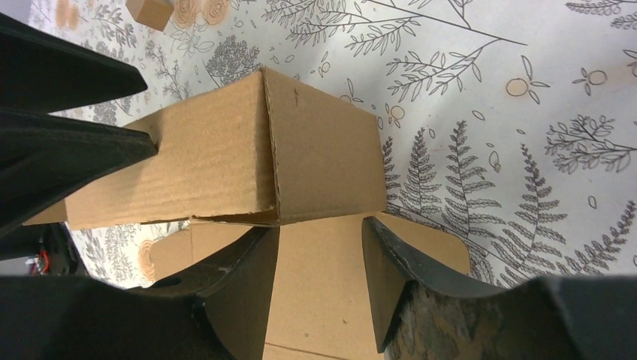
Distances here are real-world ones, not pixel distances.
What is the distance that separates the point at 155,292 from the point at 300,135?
71 mm

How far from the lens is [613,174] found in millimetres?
127

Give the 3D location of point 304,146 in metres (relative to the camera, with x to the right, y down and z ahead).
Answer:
(-0.006, -0.014, 0.119)

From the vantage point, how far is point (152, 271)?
313 millimetres

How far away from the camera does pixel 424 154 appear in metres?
0.167

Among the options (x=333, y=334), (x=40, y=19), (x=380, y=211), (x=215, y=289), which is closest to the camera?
(x=215, y=289)

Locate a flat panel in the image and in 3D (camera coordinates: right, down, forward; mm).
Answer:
(323, 300), at (1, 73, 202)

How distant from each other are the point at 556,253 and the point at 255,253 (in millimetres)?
127

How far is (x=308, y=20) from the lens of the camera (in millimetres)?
206

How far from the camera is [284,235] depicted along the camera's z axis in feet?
0.708

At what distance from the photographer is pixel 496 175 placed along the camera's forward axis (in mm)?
149

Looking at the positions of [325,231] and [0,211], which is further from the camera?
[325,231]

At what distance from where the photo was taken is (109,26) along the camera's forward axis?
35.2cm

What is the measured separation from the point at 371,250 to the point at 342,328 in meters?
0.095

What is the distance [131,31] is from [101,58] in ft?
0.761

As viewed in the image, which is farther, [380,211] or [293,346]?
[293,346]

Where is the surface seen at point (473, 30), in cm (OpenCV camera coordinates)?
(7.2, -7.3, 15.3)

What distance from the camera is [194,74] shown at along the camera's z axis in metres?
0.270
